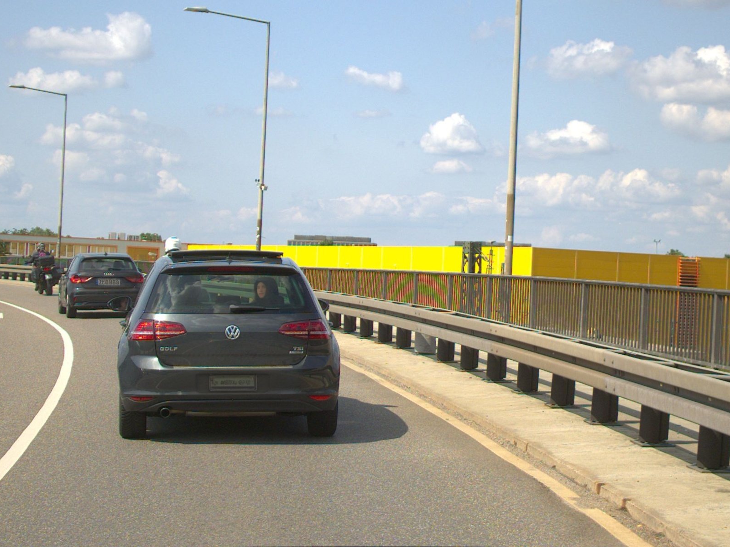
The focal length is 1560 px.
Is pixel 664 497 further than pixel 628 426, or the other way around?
pixel 628 426

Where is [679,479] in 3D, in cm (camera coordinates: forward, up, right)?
(975, -128, 196)

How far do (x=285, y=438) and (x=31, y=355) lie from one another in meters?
9.88

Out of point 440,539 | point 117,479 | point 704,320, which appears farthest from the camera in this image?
point 704,320

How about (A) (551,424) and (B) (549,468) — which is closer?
(B) (549,468)

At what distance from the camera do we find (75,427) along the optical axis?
1292cm

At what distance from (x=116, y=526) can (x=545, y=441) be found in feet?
14.1

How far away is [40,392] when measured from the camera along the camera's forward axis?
15891 mm

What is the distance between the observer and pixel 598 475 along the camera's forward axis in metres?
10.0

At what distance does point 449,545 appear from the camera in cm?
806

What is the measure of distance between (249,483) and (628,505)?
2.46 m

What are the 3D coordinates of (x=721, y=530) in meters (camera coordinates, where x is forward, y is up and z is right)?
(8.04, -1.31, 1.83)

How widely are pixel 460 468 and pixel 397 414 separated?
3383 mm

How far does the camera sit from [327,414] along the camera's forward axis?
11432mm

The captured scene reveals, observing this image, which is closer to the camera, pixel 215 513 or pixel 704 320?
pixel 215 513

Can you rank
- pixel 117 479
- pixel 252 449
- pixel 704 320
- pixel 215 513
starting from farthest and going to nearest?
pixel 704 320
pixel 252 449
pixel 117 479
pixel 215 513

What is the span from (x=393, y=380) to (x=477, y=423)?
13.6 ft

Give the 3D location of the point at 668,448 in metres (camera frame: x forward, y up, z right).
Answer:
(11.20, -1.24, 2.17)

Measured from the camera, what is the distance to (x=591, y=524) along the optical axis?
27.8ft

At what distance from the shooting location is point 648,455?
10.8m

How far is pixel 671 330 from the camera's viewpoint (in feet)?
64.4

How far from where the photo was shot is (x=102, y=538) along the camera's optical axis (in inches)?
320

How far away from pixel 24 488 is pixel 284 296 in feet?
8.26
